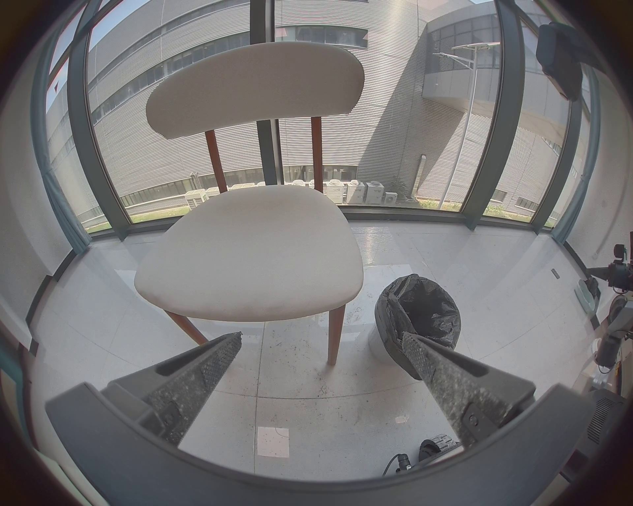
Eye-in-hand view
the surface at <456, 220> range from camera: 1114 millimeters.
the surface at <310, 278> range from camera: 215 millimeters.
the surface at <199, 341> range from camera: 345 millimeters.
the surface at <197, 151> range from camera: 766 millimeters.
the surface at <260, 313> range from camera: 195 millimeters.
